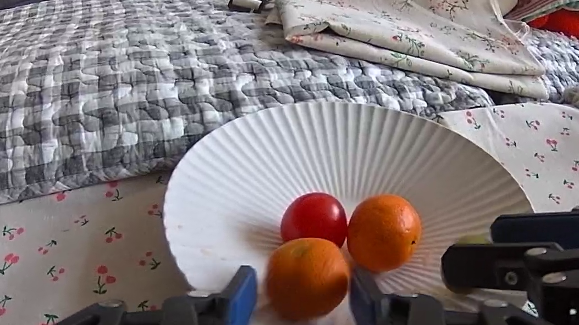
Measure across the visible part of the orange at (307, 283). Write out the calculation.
Physical size ≈ 3.1 cm
Endpoints: (307, 237), (307, 319)
Apparent size = 319 - 237 = 82 px
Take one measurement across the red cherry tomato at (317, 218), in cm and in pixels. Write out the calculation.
Physical size ≈ 3.4 cm
Endpoints: (283, 215), (346, 221)
Apparent size = √((346 - 283)² + (221 - 215)²) = 63 px
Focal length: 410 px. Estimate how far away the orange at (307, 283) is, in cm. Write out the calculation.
Distance = focal length × physical size / apparent size = 410 × 3.1 / 82 = 15.5 cm
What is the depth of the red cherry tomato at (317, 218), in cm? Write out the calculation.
Distance = focal length × physical size / apparent size = 410 × 3.4 / 63 = 22.1 cm
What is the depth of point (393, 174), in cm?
28.2
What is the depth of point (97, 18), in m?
0.465
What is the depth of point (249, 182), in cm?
25.6
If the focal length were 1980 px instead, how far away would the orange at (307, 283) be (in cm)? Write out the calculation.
Distance = focal length × physical size / apparent size = 1980 × 3.1 / 82 = 74.9 cm
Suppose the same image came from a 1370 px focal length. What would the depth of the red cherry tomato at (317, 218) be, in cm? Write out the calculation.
Distance = focal length × physical size / apparent size = 1370 × 3.4 / 63 = 73.9 cm
